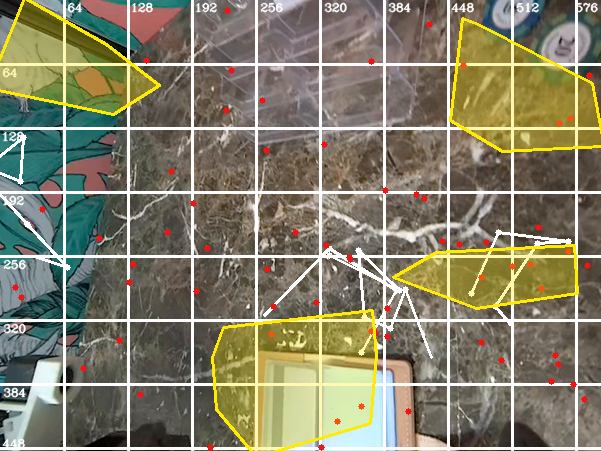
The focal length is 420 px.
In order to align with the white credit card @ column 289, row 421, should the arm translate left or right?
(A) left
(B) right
(A) left
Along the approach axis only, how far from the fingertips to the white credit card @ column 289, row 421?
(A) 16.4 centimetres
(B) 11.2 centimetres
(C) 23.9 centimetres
(A) 16.4 centimetres
